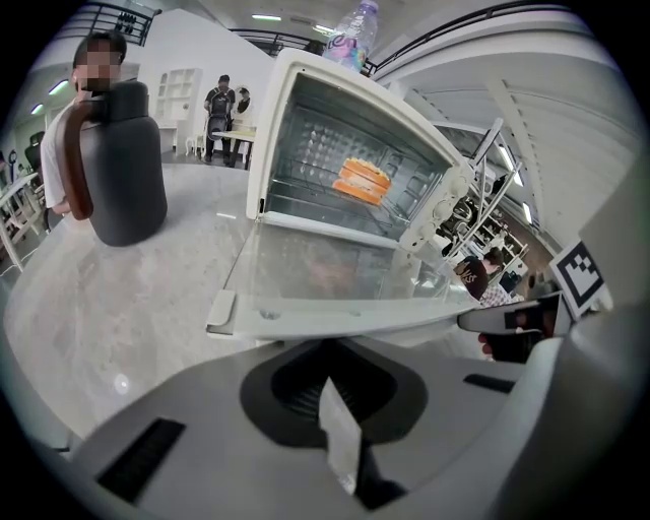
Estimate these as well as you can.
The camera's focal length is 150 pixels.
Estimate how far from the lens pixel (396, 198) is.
That's 37.1 cm.
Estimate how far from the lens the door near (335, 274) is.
That's 24.2 cm.
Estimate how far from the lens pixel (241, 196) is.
That's 32.4 cm.
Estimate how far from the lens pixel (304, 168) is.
That's 40.5 cm.
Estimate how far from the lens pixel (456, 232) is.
That's 112.2 cm.
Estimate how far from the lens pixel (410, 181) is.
That's 32.6 cm.
